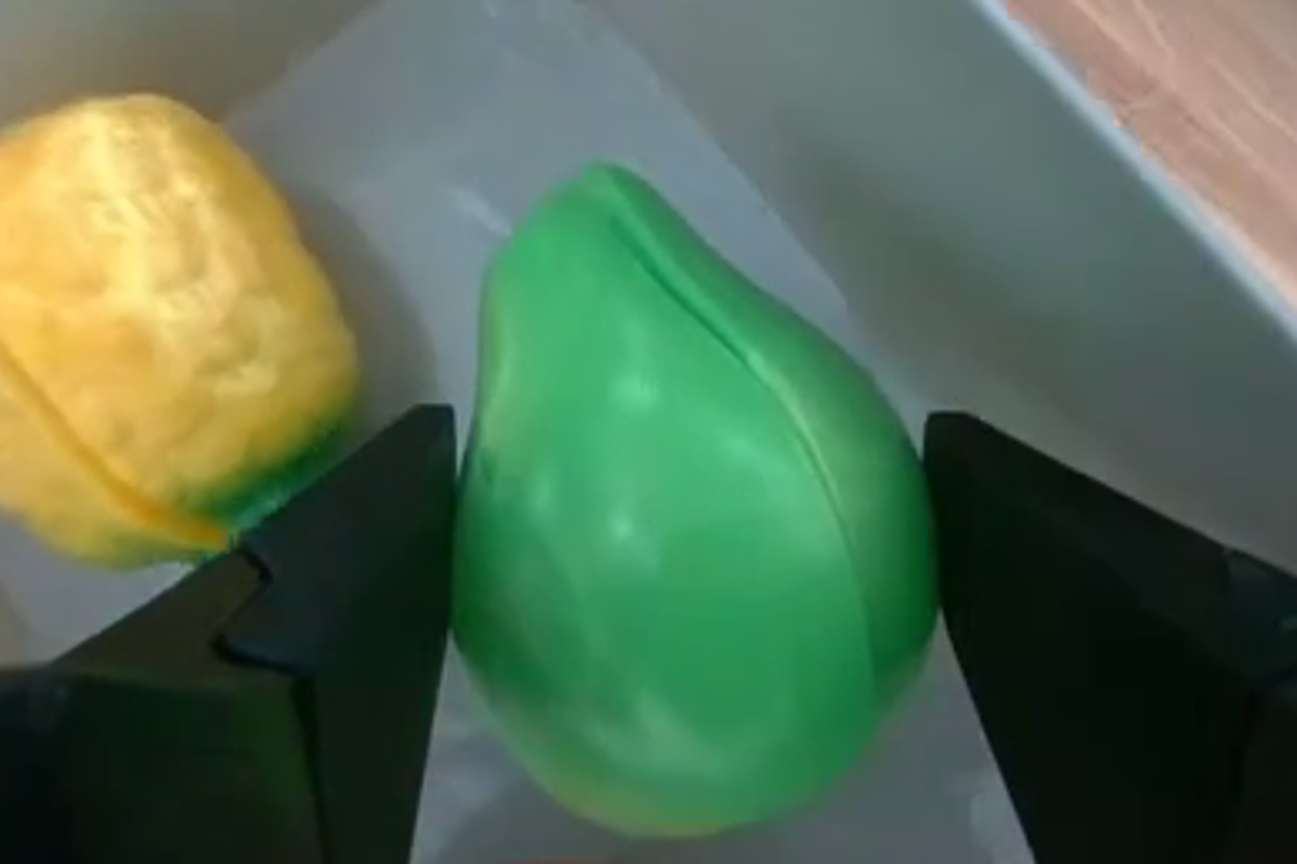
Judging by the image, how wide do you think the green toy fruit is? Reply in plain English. Something like 4.6 cm.
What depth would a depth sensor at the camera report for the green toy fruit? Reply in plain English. It's about 8.9 cm away.
